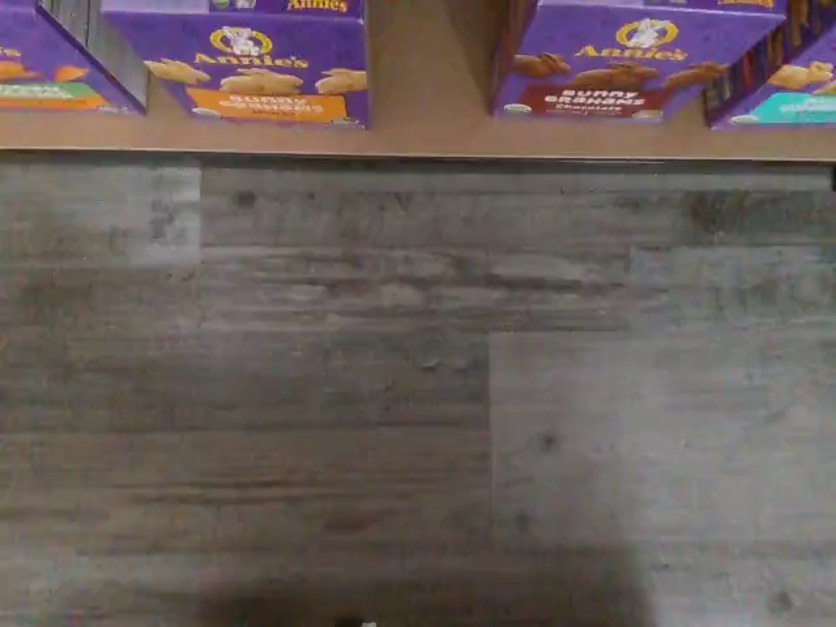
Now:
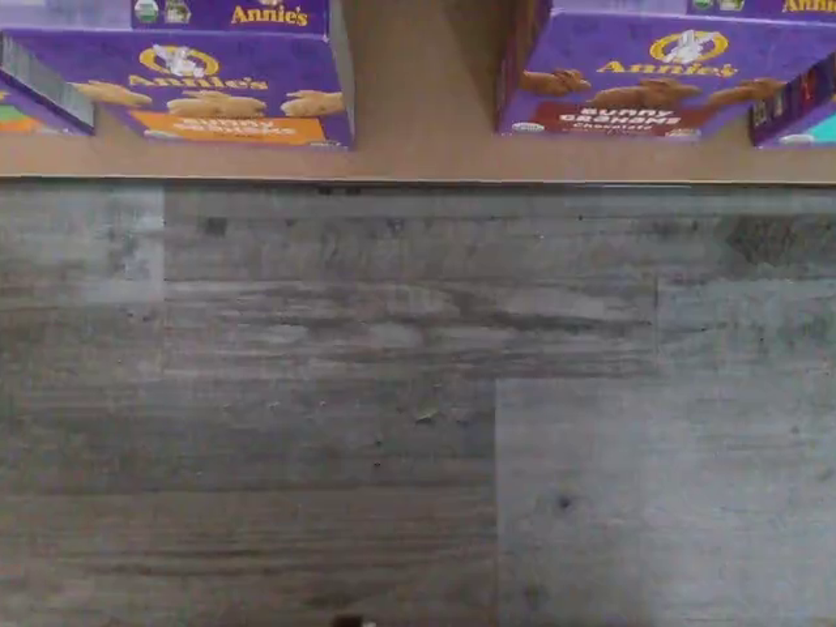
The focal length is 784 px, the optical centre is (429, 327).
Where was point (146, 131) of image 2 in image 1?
[195, 108]
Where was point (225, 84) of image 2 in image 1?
[273, 62]
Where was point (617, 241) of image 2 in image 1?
[594, 213]
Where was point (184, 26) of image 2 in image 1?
[250, 10]
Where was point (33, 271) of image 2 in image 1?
[85, 236]
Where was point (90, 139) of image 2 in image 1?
[143, 117]
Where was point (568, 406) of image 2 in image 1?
[553, 356]
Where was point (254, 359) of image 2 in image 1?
[278, 315]
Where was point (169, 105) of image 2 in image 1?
[222, 82]
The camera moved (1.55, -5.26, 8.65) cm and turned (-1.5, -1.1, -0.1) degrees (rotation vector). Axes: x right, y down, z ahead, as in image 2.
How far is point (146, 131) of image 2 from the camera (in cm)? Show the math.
Same point in image 1: (195, 108)
Lens distortion: small
Corrected for the turn = (195, 108) rotated by (1.5, 1.1, 0.1) degrees = (210, 87)
Disparity in x = 210 - 146 = 64 px
Pixels from centre = 210 - 429 = -219 px
Depth = (focal length * move right - pixels from centre * move ahead) / disparity = (784 * 1.55 - (-219) * 8.65) / 64 = (1215.2 - (-1894.35)) / 64 = 3109.55 / 64 = 48.6 cm
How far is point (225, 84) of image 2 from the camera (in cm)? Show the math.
Same point in image 1: (273, 62)
Lens distortion: small
Corrected for the turn = (273, 62) rotated by (1.5, 1.1, 0.1) degrees = (288, 40)
Disparity in x = 288 - 225 = 63 px
Pixels from centre = 288 - 429 = -141 px
Depth = (focal length * move right - pixels from centre * move ahead) / disparity = (784 * 1.55 - (-141) * 8.65) / 63 = (1215.2 - (-1219.65)) / 63 = 2434.85 / 63 = 38.6 cm
